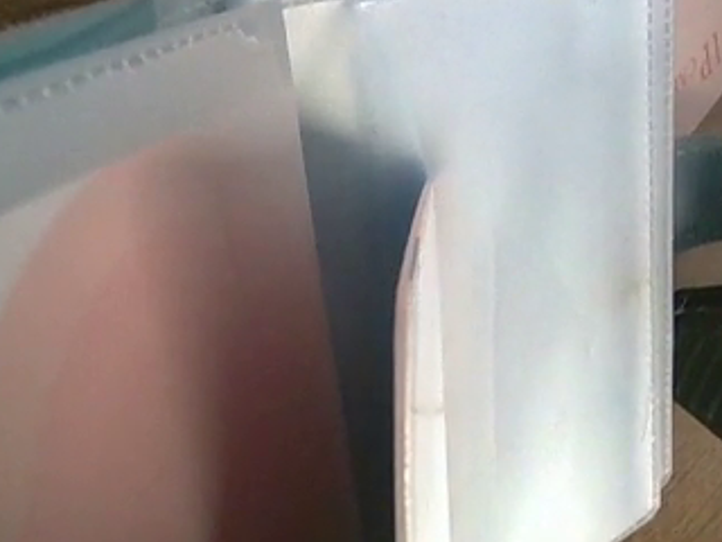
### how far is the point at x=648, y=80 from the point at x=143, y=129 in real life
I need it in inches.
3.1

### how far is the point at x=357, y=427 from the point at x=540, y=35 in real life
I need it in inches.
2.1

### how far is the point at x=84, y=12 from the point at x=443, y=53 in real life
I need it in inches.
1.6

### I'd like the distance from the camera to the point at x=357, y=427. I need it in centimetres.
10.6

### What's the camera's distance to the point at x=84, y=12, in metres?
0.081

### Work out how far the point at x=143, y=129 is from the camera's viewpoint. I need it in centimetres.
8.1

